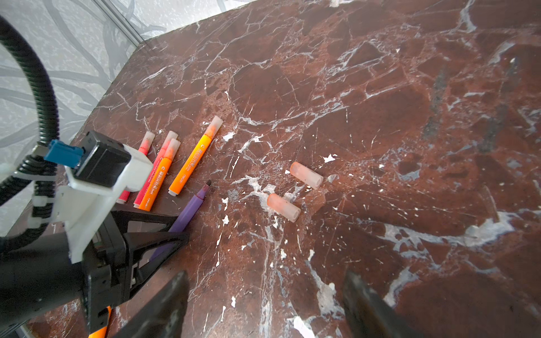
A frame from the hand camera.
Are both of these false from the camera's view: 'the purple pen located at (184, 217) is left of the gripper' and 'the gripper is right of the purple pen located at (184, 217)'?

no

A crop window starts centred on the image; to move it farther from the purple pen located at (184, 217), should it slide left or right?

right

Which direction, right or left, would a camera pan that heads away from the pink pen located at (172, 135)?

right

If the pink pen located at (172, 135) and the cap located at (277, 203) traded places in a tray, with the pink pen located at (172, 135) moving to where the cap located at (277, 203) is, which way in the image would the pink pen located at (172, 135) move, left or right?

right

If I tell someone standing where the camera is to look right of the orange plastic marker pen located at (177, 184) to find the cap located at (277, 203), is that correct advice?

yes

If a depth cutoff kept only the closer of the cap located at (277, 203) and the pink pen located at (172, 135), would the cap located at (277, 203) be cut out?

no

